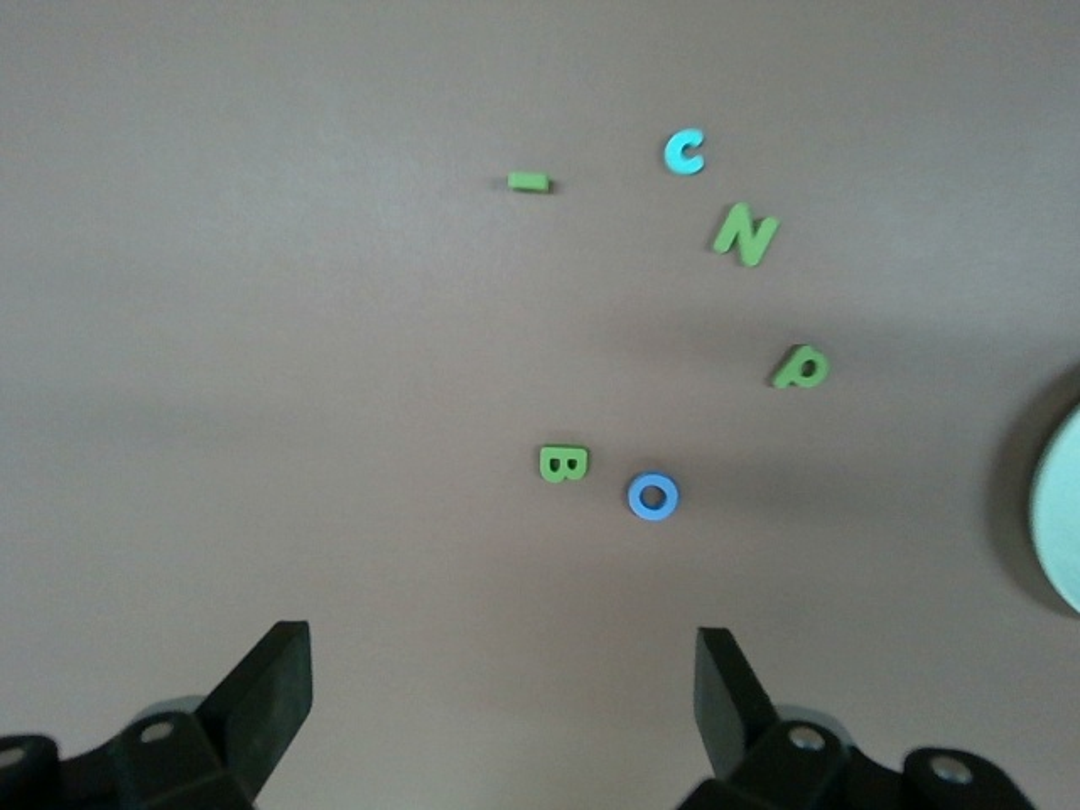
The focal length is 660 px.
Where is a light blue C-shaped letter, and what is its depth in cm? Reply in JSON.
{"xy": [687, 139], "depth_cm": 39.3}
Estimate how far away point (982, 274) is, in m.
0.407
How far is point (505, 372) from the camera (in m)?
0.435
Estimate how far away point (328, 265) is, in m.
0.425
